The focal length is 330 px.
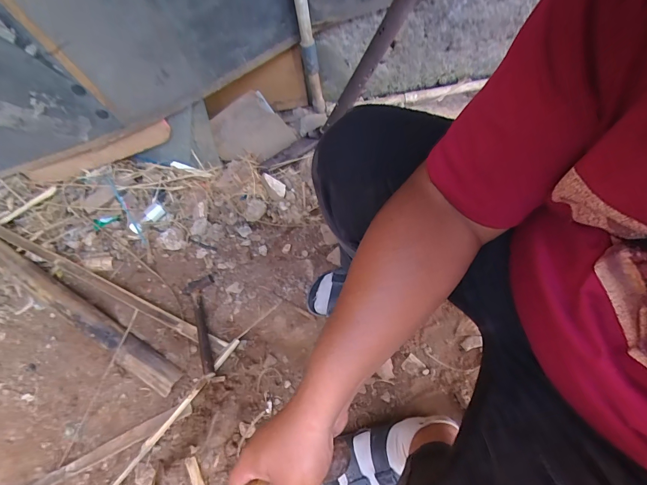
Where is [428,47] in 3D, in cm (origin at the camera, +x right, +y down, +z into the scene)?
(26.2, -48.8, 82.9)

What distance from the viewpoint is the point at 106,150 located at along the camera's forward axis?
0.886 meters

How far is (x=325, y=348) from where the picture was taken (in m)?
0.299

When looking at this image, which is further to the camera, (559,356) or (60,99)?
(60,99)

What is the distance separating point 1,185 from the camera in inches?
36.80

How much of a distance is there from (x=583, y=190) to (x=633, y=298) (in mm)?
104

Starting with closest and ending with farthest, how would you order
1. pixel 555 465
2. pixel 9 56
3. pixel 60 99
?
pixel 555 465, pixel 9 56, pixel 60 99

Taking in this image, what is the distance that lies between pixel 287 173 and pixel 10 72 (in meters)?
0.621

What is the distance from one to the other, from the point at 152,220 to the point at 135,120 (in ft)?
0.818

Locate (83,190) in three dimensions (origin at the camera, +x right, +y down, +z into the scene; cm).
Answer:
(-65.0, -13.9, 89.8)

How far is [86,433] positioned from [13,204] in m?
0.654

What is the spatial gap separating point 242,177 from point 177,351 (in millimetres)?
446

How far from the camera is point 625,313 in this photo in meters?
0.243

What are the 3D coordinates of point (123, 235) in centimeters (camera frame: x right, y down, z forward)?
(-52.8, -1.8, 87.3)

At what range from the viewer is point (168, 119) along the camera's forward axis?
82.1 centimetres

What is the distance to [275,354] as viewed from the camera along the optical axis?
28.43 inches

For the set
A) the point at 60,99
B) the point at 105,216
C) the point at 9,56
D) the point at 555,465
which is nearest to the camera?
the point at 555,465

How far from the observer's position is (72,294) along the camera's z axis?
0.779 meters

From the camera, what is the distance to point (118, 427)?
0.697 meters

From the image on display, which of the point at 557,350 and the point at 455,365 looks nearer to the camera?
the point at 557,350

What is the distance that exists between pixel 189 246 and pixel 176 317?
0.595ft

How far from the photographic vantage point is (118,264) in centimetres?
84.6

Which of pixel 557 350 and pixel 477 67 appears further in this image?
pixel 477 67
